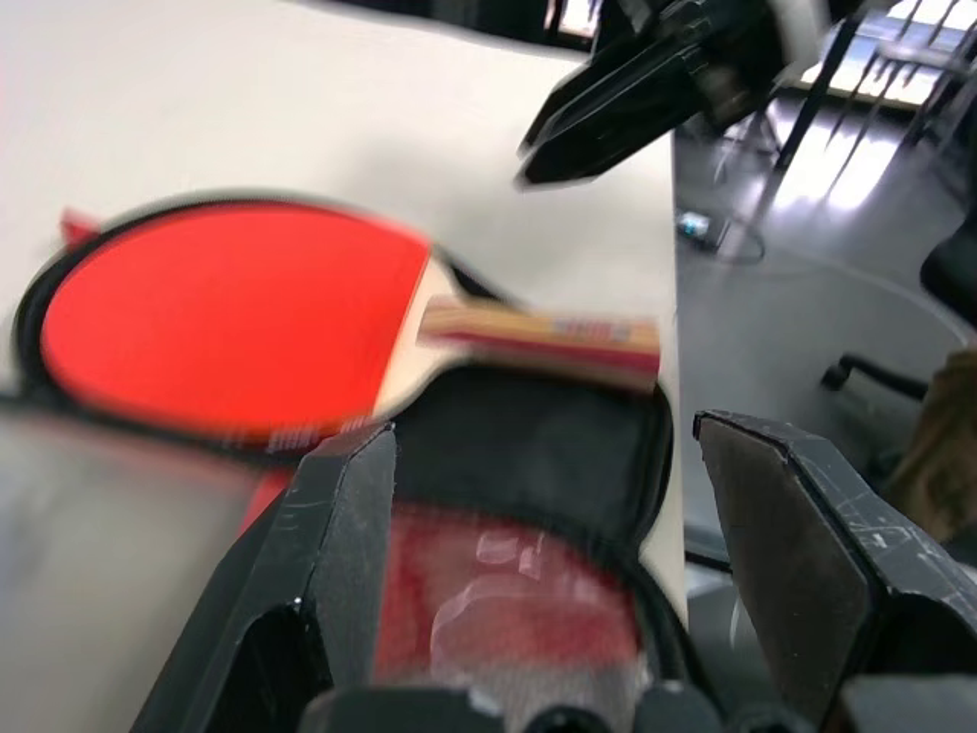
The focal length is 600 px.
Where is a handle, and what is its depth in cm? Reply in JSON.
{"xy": [615, 351], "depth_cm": 23.8}
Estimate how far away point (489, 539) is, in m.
0.181
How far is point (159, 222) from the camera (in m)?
0.268
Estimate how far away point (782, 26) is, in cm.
20.0
